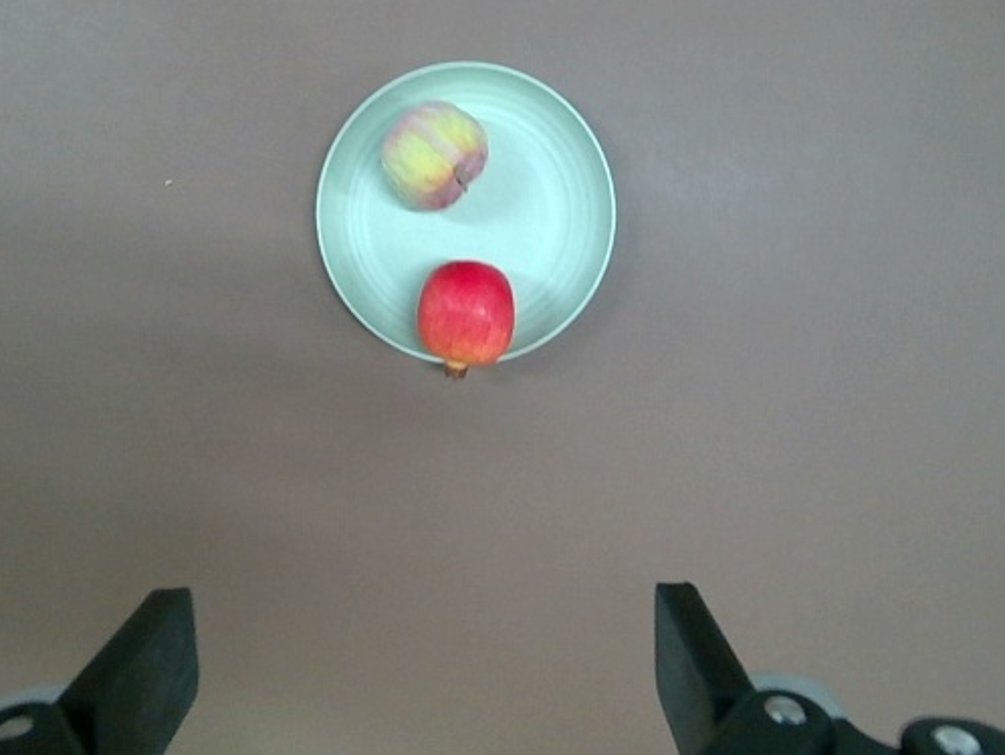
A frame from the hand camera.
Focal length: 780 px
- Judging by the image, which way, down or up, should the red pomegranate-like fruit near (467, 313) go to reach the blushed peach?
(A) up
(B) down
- A
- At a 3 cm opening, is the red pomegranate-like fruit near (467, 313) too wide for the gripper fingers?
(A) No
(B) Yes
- B
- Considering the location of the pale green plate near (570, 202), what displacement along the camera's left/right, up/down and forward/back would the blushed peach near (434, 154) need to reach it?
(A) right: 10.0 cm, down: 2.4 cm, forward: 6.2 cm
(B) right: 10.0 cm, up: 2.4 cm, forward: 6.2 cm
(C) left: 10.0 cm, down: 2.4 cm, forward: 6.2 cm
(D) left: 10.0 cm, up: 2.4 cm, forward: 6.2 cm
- A
